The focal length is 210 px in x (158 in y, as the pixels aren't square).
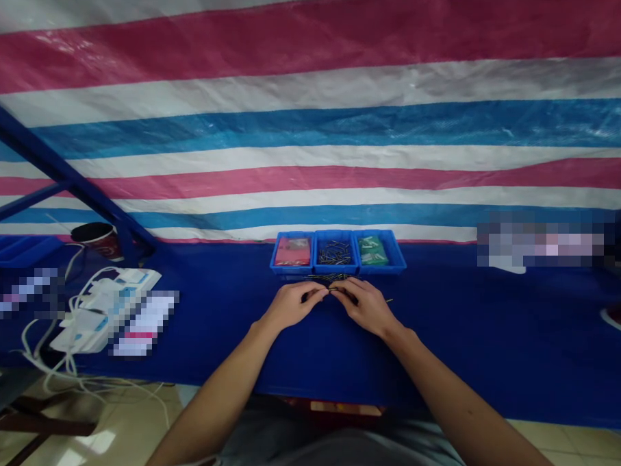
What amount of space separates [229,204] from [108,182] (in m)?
0.262

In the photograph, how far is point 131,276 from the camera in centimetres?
48.5

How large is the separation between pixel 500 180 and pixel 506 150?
0.103 meters

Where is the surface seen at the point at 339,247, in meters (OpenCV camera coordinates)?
(0.072, 0.050, 0.557)

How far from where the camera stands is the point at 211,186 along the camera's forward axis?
468 millimetres

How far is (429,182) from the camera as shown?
446 millimetres

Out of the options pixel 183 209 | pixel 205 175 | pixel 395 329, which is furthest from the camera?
pixel 183 209

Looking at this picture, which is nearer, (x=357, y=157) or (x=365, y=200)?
(x=357, y=157)

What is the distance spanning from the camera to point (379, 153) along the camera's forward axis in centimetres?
39.9

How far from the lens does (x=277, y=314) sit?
0.381 metres

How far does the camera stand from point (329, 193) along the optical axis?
50.6 cm

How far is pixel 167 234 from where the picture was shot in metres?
0.604

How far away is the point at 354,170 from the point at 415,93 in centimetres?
17.3

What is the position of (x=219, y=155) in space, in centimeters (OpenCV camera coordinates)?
(-18.5, -20.7, 42.0)

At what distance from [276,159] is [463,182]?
37.7 centimetres

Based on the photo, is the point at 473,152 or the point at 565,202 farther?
the point at 565,202

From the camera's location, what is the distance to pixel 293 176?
471 millimetres

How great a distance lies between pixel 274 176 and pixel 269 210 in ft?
0.385

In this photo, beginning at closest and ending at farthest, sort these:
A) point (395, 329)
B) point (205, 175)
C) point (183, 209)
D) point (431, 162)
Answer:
1. point (395, 329)
2. point (431, 162)
3. point (205, 175)
4. point (183, 209)

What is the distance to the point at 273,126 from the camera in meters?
0.375

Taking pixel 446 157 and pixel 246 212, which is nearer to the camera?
pixel 446 157

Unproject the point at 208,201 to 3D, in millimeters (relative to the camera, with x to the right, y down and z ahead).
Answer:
(-243, -99, 495)

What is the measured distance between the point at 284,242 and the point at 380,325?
0.996 feet
